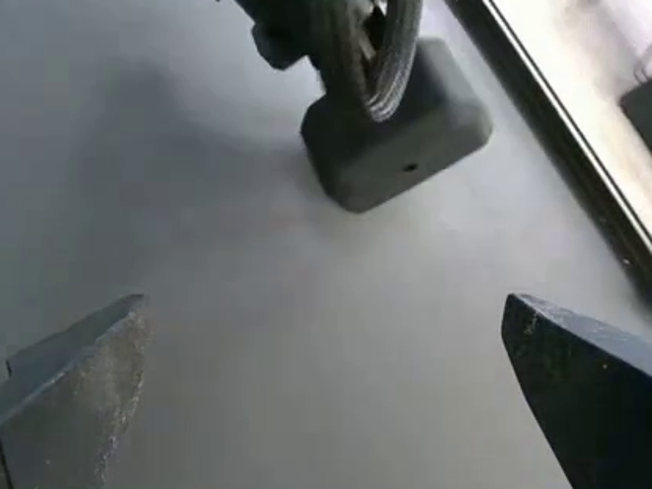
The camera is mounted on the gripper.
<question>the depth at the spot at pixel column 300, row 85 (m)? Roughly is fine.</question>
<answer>around 0.32 meters</answer>
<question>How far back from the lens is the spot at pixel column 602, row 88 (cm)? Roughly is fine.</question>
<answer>around 235 centimeters</answer>
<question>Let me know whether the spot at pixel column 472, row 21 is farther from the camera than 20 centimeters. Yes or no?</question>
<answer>yes</answer>
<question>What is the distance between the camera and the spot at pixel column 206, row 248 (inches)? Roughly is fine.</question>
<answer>around 10 inches</answer>
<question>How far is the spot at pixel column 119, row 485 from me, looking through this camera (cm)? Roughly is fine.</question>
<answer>around 19 centimeters</answer>
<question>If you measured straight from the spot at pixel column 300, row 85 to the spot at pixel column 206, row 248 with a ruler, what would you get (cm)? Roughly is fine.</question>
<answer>around 13 centimeters</answer>
